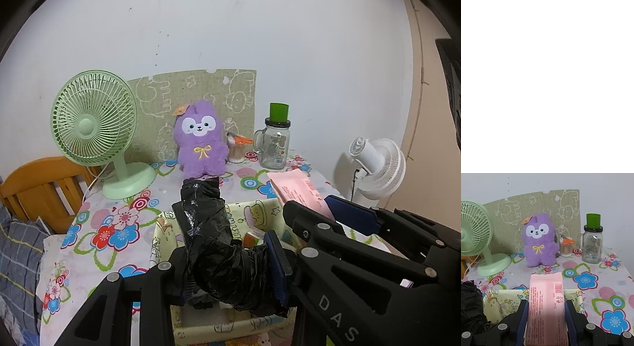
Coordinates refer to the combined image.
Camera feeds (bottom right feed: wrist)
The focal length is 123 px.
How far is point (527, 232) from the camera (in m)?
0.46
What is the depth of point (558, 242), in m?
0.52
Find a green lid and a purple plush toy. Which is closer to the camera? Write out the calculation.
Green lid: at (593, 221), depth ≈ 36.8 cm
Purple plush toy: at (540, 240), depth ≈ 44.5 cm
Comparison: 36.8 < 44.5
Answer: green lid
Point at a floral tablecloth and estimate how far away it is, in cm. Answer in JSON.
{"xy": [616, 300], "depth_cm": 29.3}
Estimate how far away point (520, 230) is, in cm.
54.4
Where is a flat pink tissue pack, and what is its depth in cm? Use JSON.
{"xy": [546, 311], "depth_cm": 11.4}
